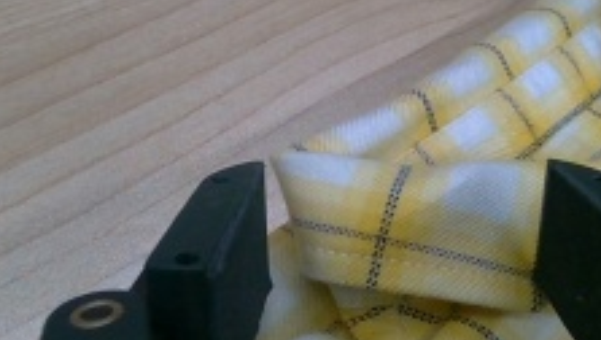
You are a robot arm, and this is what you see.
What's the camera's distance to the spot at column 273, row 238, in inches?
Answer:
4.8in
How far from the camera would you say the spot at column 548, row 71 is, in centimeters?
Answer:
15.7cm
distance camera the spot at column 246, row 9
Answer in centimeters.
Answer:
17.3cm
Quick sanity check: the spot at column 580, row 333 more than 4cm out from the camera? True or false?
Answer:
True
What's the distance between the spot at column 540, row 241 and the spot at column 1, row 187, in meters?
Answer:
0.114m
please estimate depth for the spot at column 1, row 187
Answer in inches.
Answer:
5.3in
